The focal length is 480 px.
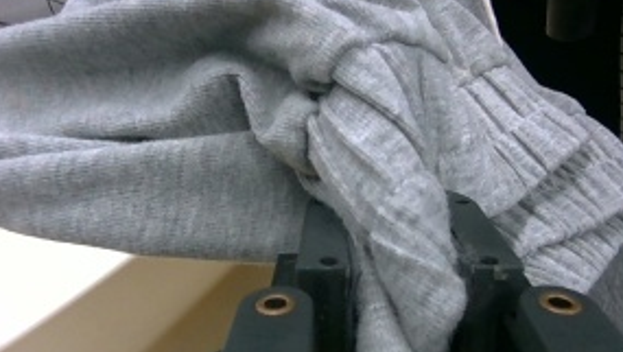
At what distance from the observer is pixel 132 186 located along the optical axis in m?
0.12

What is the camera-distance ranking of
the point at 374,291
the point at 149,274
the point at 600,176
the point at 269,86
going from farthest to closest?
the point at 149,274 > the point at 600,176 > the point at 269,86 > the point at 374,291

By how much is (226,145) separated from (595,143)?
0.12 meters

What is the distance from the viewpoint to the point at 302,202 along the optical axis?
0.11 meters

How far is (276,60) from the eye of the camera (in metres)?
0.10

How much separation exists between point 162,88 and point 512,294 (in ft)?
0.31

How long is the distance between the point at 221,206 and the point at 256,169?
0.01m

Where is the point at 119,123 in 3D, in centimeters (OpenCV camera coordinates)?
(-4.8, -1.3, 12.3)

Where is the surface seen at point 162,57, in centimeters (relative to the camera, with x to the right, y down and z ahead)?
(-3.6, -2.9, 11.9)

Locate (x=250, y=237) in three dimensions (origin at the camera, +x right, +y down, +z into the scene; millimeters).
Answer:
(-14, 14, 113)

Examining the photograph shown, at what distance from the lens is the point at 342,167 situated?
0.09 meters

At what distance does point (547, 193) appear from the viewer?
0.451 feet

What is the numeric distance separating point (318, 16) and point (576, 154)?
0.10 metres

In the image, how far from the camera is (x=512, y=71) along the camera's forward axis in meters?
0.16

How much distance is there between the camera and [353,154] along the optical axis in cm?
9.0

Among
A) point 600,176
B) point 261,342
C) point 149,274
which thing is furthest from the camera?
point 149,274

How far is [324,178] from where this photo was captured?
0.09m

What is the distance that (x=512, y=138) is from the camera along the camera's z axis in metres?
0.14

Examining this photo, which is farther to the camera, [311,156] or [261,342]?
[311,156]

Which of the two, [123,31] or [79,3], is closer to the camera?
[123,31]

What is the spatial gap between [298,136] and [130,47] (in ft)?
0.17

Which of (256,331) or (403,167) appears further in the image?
(403,167)

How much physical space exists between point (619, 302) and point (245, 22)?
127.7cm
